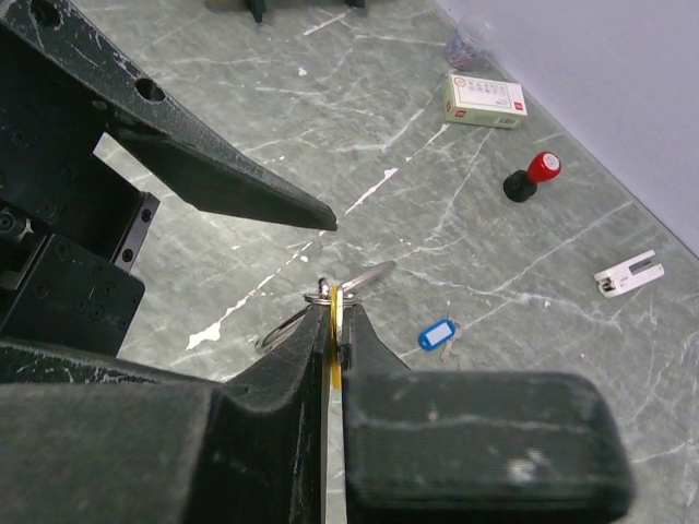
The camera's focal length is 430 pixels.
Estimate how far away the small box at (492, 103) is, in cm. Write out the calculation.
Physical span ≈ 11.7 cm
Opposite edges: (444, 96), (526, 109)
Apparent span = √((526 - 444)² + (109 - 96)²) = 83 px
Distance from the camera = focal length · physical span / apparent span = 430 · 11.7 / 83 = 60.6 cm
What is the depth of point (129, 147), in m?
0.16
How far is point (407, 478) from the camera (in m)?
0.04
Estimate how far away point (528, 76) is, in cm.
67.4
